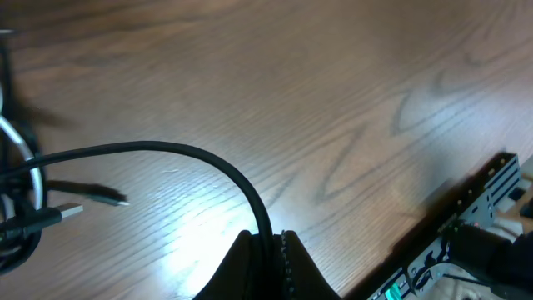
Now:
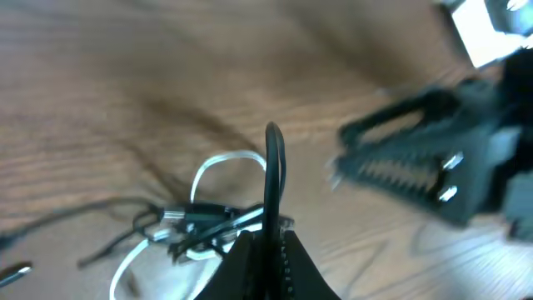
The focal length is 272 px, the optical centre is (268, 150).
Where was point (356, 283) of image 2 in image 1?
[332, 178]
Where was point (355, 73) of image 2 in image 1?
out of view
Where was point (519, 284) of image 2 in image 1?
[491, 142]
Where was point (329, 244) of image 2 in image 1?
[297, 141]
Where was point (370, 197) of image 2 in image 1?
[343, 73]
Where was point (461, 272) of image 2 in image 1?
[441, 143]
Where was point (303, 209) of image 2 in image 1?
[258, 103]
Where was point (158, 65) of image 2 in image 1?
out of view
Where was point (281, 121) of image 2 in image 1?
out of view
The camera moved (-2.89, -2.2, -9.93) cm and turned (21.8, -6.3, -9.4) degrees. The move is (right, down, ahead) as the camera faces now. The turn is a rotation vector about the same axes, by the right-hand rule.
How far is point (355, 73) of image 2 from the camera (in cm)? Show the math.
Same point in image 1: out of view, so can't triangulate
Depth ≈ 43.6 cm
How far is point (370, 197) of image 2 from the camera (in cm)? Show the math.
Same point in image 1: (343, 73)
Lens distortion: small
Corrected for the turn = (343, 73) rotated by (-21.8, 6.3, 9.4) degrees = (377, 193)
Parallax in x = 377 − 370 = 7 px, too small to triangulate
Depth ≈ 41.1 cm
